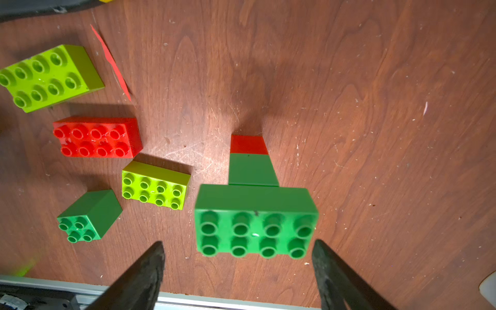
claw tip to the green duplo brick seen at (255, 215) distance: 0.028 m
